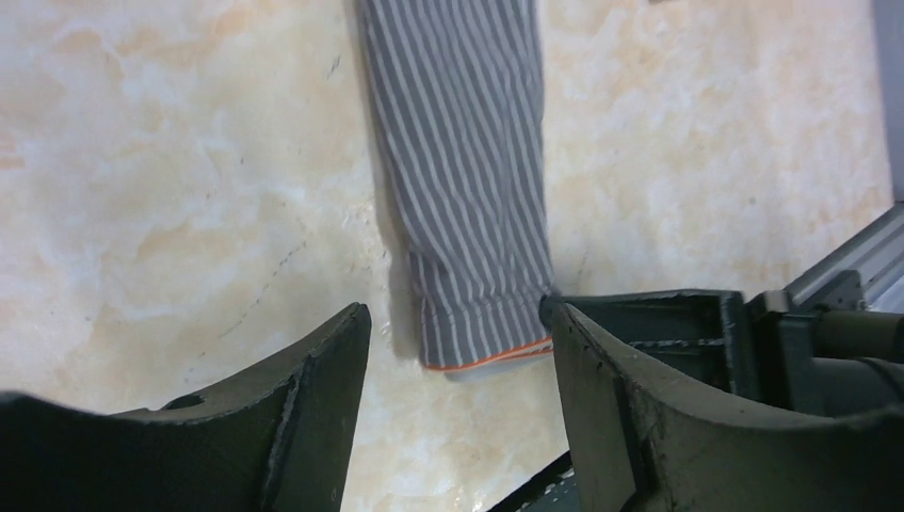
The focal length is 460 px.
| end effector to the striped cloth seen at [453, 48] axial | 13.5 cm |
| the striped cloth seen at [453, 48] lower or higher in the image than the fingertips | higher |
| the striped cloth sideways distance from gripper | 0.3 cm left |
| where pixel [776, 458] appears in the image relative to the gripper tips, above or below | below |
